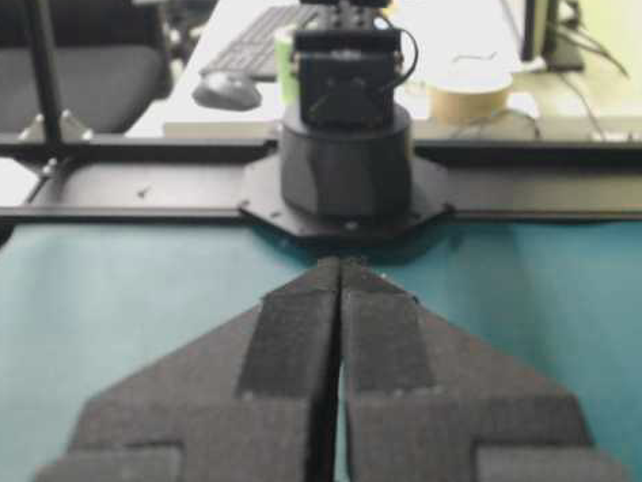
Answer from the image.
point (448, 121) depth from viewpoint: 97.2 centimeters
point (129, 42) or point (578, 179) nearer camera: point (578, 179)
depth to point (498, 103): 96.6 centimeters
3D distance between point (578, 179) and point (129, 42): 160.7 centimeters
